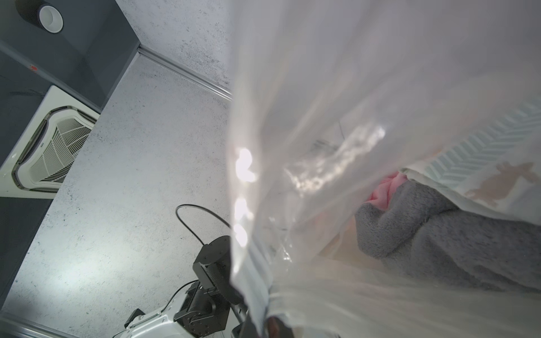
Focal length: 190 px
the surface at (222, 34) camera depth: 54.2 centimetres
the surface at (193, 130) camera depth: 77.5 centimetres
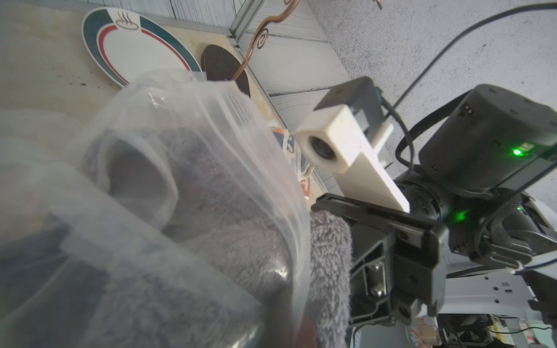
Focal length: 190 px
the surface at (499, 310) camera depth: 31.6 centimetres
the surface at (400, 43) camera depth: 48.4 centimetres
